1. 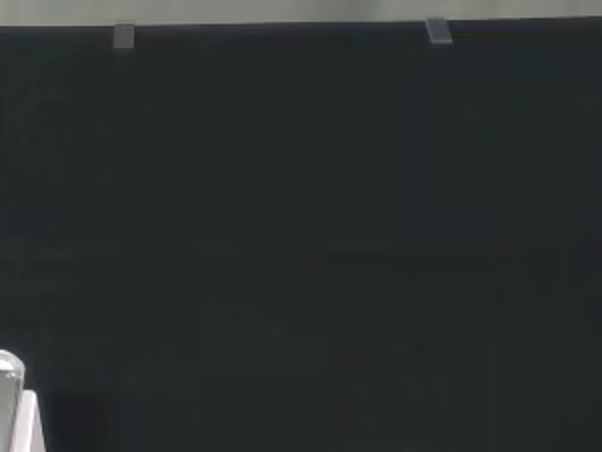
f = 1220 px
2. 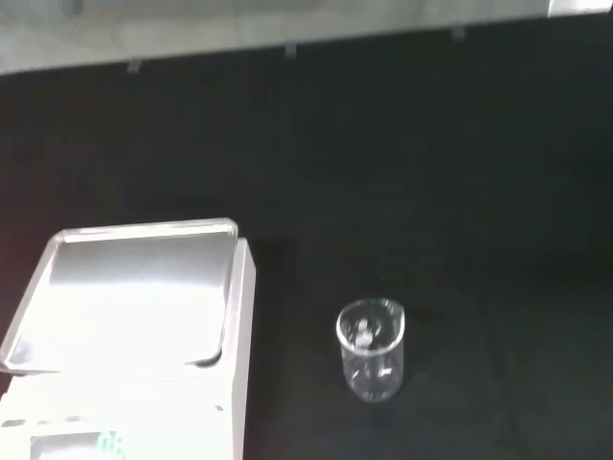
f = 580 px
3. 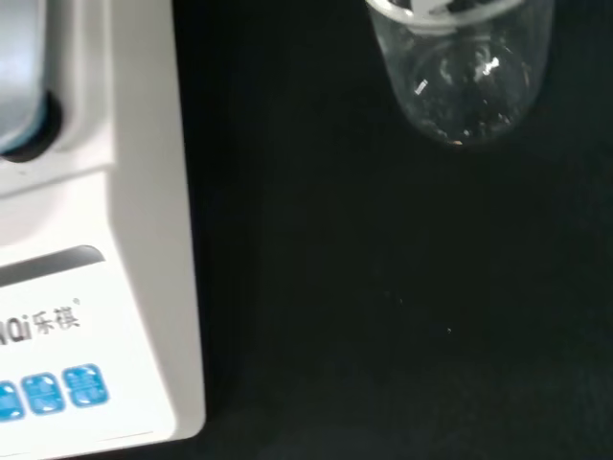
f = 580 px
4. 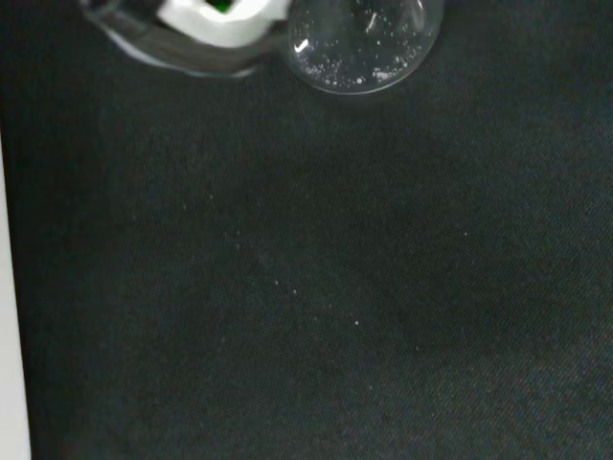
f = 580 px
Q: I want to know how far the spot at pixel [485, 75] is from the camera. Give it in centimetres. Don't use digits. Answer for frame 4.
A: seventeen centimetres
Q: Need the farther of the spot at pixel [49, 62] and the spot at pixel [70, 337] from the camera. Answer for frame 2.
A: the spot at pixel [49, 62]
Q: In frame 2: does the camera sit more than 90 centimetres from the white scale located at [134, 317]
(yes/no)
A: no
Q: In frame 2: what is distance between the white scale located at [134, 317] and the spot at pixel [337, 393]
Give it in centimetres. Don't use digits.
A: eighteen centimetres
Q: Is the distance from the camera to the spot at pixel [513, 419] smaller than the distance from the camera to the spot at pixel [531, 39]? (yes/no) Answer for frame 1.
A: yes
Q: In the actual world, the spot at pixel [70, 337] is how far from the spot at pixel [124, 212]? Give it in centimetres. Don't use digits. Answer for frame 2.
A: twenty-four centimetres
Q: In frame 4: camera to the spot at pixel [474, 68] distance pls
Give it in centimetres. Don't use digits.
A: seventeen centimetres
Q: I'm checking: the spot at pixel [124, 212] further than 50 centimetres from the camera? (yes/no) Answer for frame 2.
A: yes
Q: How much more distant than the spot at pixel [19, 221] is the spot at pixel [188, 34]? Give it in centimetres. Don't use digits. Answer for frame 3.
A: eight centimetres
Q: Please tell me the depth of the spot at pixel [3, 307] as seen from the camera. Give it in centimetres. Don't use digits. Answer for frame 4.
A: sixteen centimetres
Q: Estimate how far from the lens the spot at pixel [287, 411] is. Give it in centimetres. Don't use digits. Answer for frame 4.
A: fifteen centimetres
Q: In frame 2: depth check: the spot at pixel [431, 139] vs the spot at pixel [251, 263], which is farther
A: the spot at pixel [431, 139]
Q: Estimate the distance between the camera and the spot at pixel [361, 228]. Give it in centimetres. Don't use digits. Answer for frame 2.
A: sixty-four centimetres
